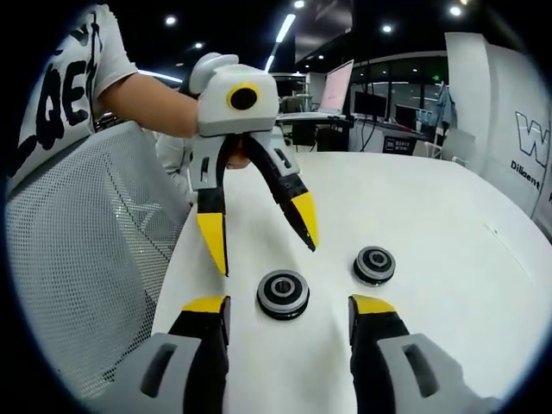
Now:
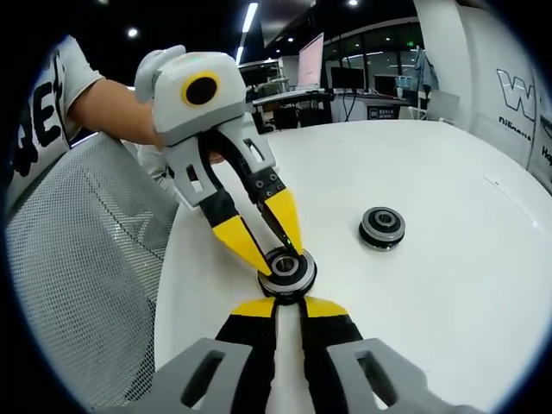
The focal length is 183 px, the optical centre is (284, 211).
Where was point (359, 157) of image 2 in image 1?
[367, 191]
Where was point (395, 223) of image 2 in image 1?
[386, 264]
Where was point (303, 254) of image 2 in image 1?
[300, 279]
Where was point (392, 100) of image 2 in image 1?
[410, 133]
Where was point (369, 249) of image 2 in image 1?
[359, 283]
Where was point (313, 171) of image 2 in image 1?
[321, 199]
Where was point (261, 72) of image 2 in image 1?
[288, 84]
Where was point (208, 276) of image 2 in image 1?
[210, 282]
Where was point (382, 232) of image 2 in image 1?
[373, 270]
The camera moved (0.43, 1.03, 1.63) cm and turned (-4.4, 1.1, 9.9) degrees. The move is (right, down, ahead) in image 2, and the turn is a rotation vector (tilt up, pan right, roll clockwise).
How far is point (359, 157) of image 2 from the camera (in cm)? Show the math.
Same point in image 1: (367, 191)
Lens distortion: too large to triangulate
Depth ~ 29.6 cm
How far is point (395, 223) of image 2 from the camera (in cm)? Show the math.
Same point in image 1: (386, 264)
Lens distortion: too large to triangulate
Depth ~ 13.7 cm
